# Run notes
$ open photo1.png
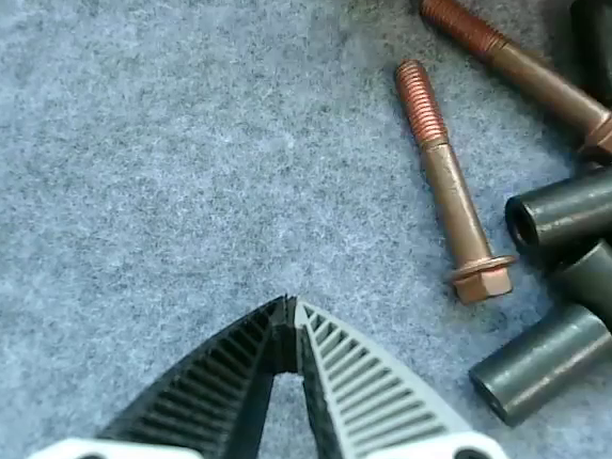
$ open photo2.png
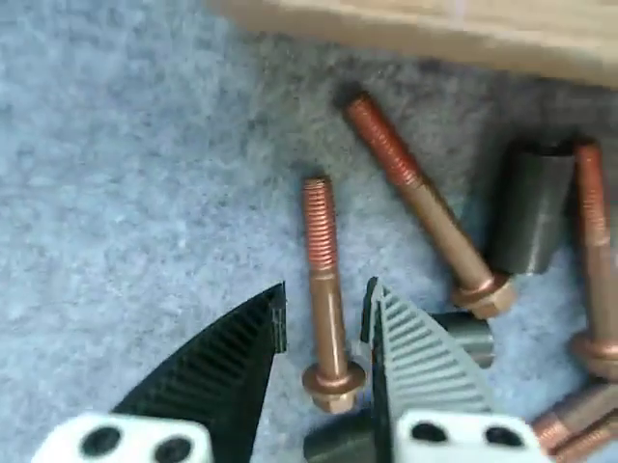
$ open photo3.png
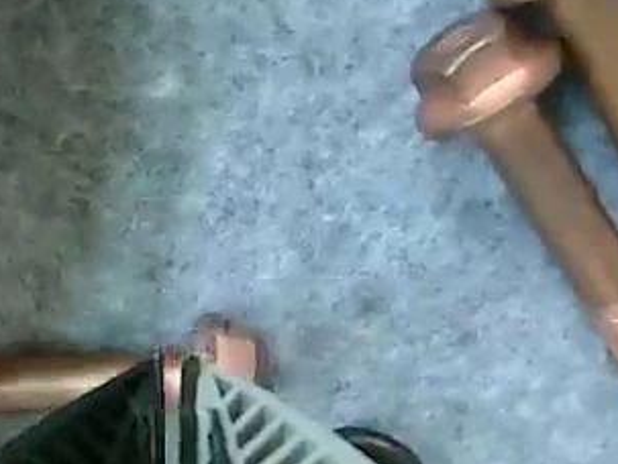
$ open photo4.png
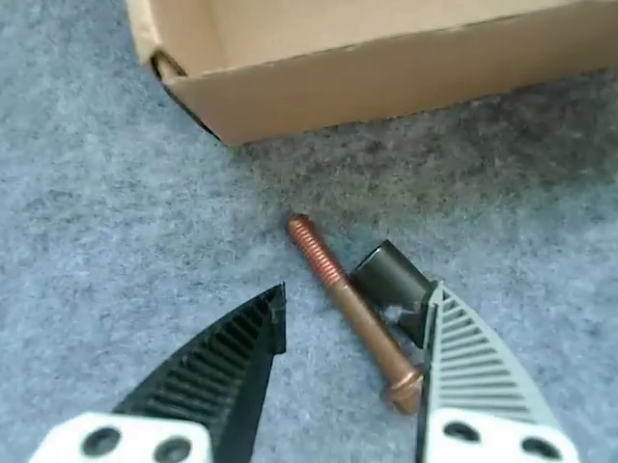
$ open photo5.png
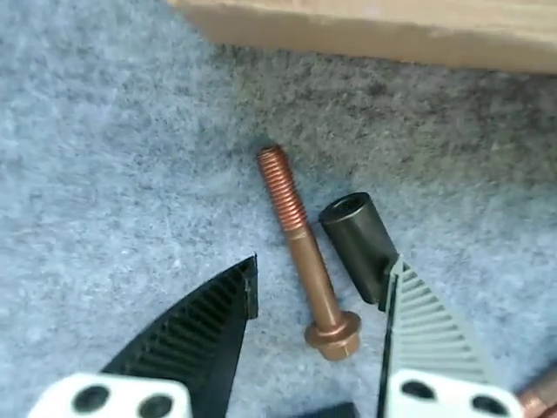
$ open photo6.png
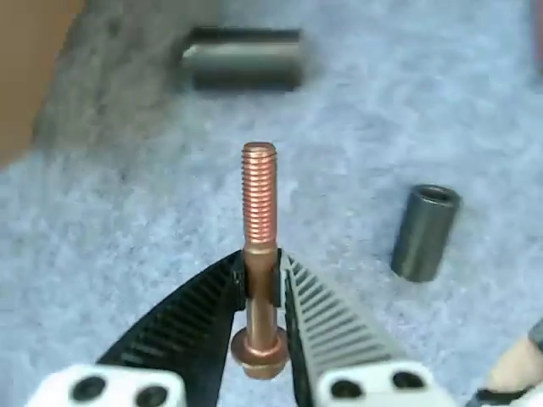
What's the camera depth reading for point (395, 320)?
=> From the viewpoint of this photo, point (395, 320) is 166 mm away.
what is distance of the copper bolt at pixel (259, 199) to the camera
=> The distance from the camera to the copper bolt at pixel (259, 199) is 112 mm.
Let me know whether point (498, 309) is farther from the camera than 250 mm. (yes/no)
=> No.
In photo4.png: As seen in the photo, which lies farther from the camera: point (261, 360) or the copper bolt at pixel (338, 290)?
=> In terms of distance to the camera, between point (261, 360) and the copper bolt at pixel (338, 290) the larger belongs to the copper bolt at pixel (338, 290).
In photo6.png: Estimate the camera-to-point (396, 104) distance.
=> Seen from the camera, point (396, 104) lies at a depth of 126 mm.
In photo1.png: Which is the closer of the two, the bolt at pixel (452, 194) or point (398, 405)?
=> Looking at the bolt at pixel (452, 194) and point (398, 405), the camera sits closer to point (398, 405).
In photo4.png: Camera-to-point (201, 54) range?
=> The distance between the lens and point (201, 54) is 119 mm.
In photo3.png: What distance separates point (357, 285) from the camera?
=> Point (357, 285) sits 135 mm from the camera.
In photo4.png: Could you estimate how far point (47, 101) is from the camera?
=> Point (47, 101) lies at roughly 157 mm from the camera.
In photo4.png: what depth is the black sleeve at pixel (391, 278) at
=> Relative to the camera, the black sleeve at pixel (391, 278) sits at a depth of 134 mm.
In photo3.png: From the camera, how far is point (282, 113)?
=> Seen from the camera, point (282, 113) lies at a depth of 123 mm.
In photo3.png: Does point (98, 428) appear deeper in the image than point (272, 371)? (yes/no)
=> No.
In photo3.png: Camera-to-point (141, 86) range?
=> The depth of point (141, 86) is 120 mm.
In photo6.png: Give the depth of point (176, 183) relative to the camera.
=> From where the picture was taken, point (176, 183) is about 140 mm away.
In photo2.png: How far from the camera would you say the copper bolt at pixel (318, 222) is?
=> The camera is separated from the copper bolt at pixel (318, 222) by 119 mm.
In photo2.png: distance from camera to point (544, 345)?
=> The z-distance from the camera to point (544, 345) is 139 mm.
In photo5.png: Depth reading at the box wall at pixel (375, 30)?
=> Looking through the camera, the box wall at pixel (375, 30) is about 69 mm away.
